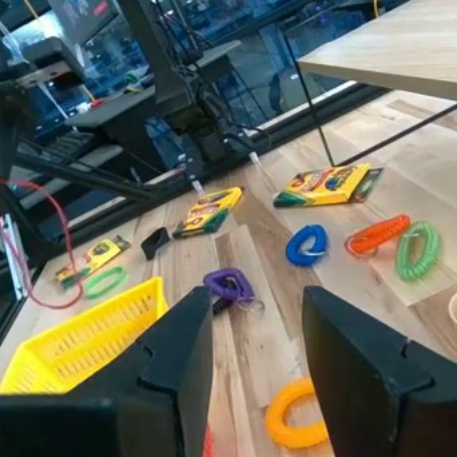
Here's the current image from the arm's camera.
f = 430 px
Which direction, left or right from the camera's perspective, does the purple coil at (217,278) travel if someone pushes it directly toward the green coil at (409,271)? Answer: right
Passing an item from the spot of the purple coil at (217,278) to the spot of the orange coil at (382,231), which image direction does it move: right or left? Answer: right
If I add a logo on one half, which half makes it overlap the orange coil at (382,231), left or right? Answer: right
